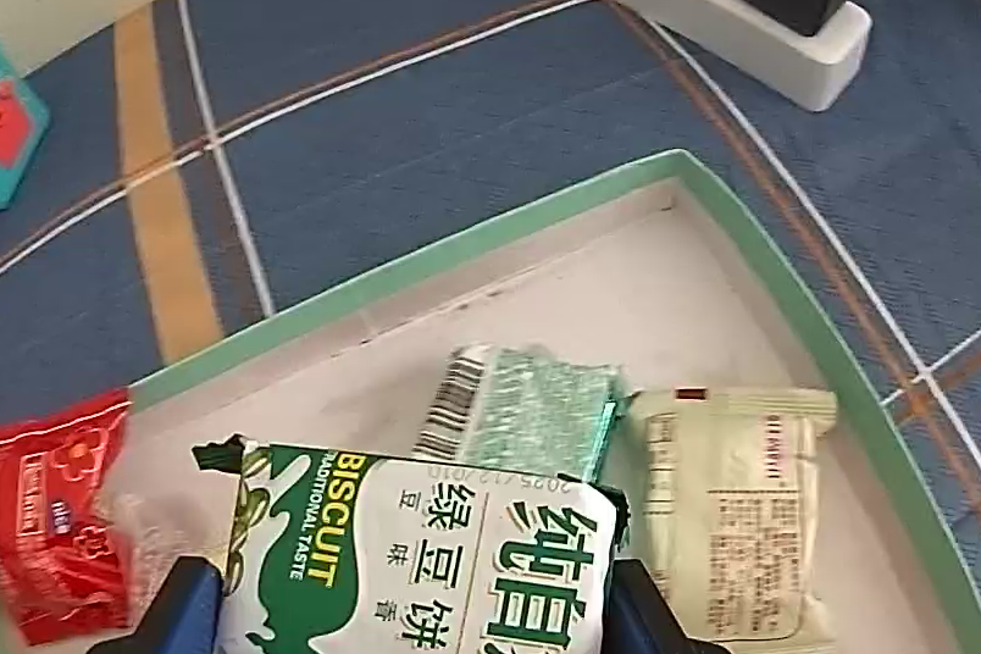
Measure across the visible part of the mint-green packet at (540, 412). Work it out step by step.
Actual size ~ 5.3 cm
Edge pixels: (435, 396), (613, 423)
Size in the image = sqrt((613 - 435)**2 + (423 - 396)**2) = 180 px
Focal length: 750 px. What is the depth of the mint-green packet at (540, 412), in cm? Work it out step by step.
Distance = focal length * actual size / size in the image = 750 * 5.3 / 180 = 22.1 cm
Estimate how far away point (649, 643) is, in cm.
8.8
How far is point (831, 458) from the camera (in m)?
0.21
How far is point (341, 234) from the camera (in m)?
0.29
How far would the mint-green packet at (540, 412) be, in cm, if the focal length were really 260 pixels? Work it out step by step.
Distance = focal length * actual size / size in the image = 260 * 5.3 / 180 = 7.7 cm
